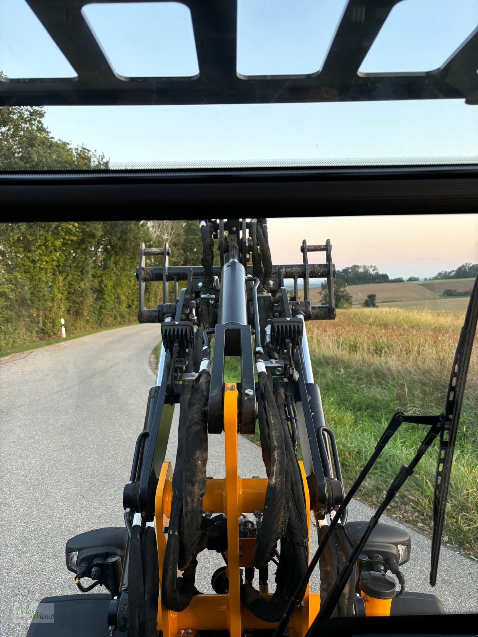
**Question:** Tell me the actual length of the fork carriage bar at column 216, row 269. Roughly is fine.
**Answer:** 1.1 m

**Question:** For the log: distance between the fork carriage bar at column 216, row 269 and the black plastic cover at column 382, row 540? Roughly is fine.
**Answer:** 1.8 m

